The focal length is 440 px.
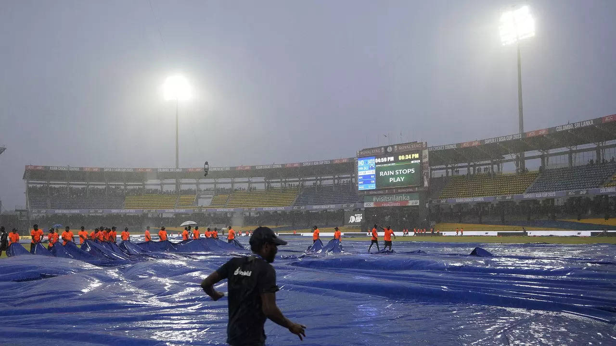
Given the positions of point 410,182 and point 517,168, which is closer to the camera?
point 410,182

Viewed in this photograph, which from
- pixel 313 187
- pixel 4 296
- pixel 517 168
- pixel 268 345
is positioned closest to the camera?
pixel 268 345

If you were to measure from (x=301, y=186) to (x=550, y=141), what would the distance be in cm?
3185

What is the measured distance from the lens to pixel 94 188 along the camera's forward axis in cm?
6725

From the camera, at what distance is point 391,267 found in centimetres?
1370

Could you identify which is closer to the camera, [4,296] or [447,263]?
[4,296]

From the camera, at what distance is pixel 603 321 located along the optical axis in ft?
22.7

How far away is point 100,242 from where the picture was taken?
61.7 ft

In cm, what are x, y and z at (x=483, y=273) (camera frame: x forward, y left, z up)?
(1218, -484, -278)

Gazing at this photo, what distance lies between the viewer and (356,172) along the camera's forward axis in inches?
1667

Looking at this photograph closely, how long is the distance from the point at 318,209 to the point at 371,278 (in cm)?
4399

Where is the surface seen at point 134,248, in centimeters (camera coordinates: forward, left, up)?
(2014, 790, -345)

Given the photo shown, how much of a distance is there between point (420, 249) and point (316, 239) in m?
7.24

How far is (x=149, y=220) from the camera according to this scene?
205 ft

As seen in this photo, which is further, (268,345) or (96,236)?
(96,236)

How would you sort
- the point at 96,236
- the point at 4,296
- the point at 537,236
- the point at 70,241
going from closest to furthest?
1. the point at 4,296
2. the point at 70,241
3. the point at 96,236
4. the point at 537,236

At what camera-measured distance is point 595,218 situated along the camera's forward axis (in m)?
35.5

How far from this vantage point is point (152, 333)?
6492mm

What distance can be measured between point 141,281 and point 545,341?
891 cm

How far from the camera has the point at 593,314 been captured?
729 centimetres

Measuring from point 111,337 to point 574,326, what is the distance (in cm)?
675

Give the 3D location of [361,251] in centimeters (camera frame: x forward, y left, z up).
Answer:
(2434, -295, -430)

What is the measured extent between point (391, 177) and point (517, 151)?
17.4 meters
